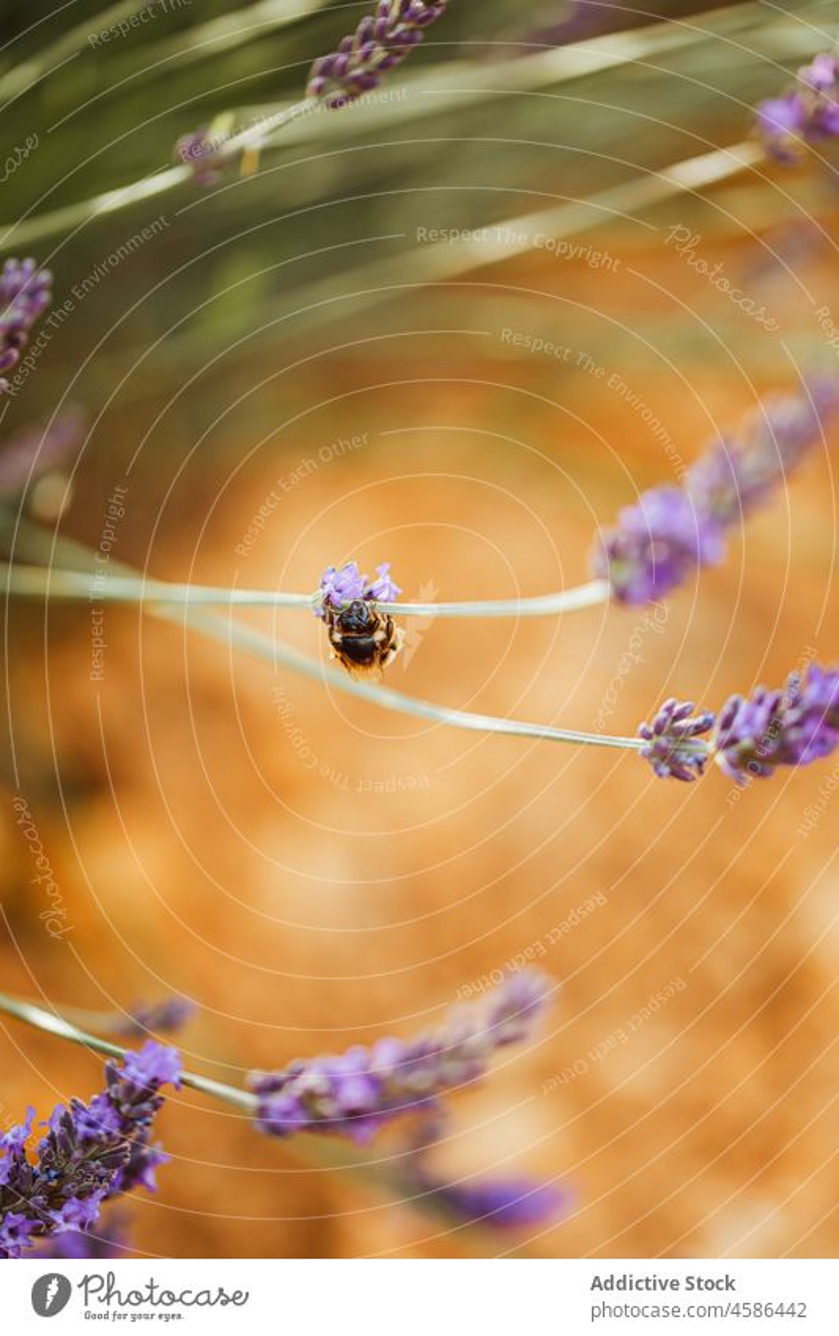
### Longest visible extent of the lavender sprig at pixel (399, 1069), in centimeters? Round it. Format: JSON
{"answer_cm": 5}

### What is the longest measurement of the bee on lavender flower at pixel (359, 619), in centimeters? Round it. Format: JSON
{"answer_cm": 2}

